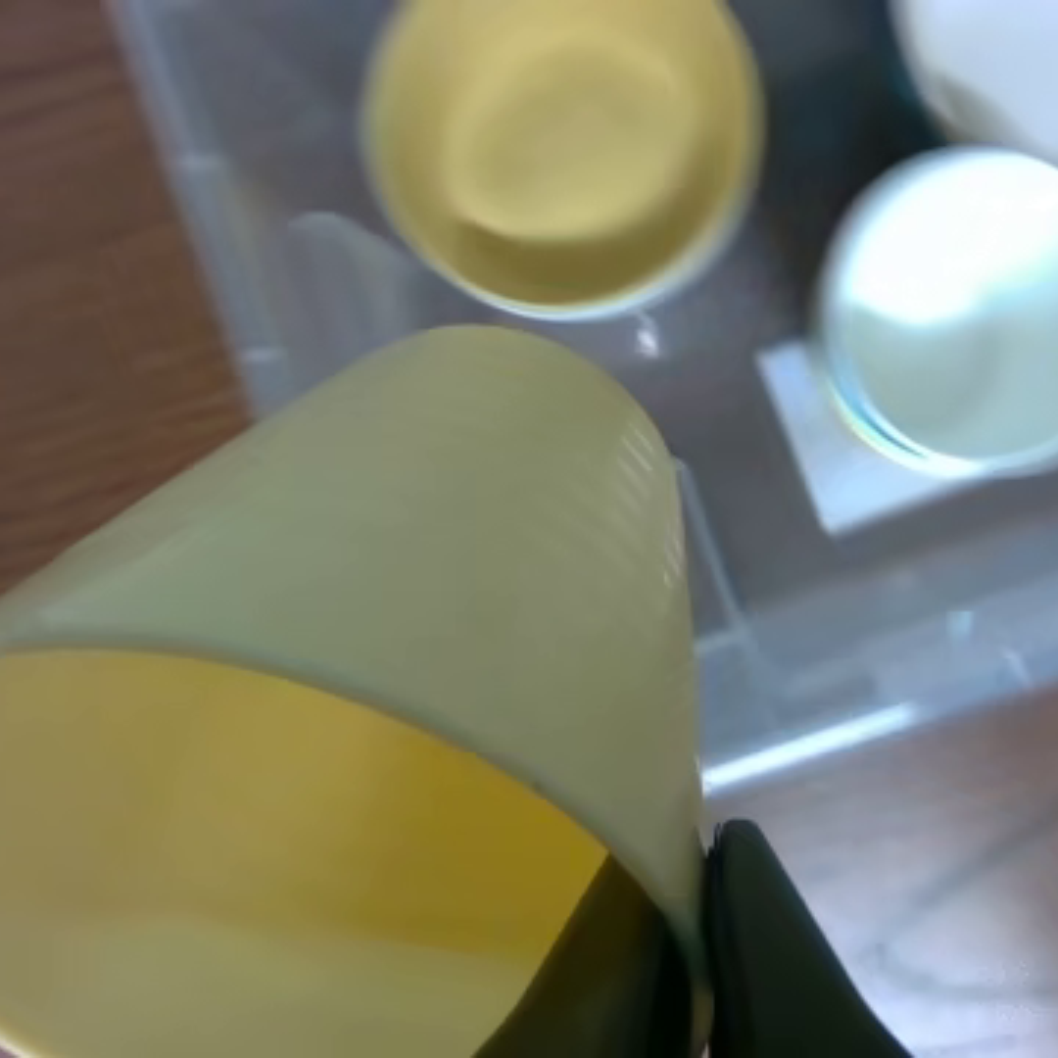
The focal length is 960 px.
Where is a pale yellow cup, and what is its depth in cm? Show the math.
Position in the image: (562, 113)
Endpoints: (368, 158), (756, 158)
Span in the image = 756 - 368 = 388 px
Actual span ≈ 12.2 cm
Depth = focal length * actual span / span in the image = 960 * 12.2 / 388 = 30.2 cm
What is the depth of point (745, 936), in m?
0.064
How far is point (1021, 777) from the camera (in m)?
0.362
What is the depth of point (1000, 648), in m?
0.360
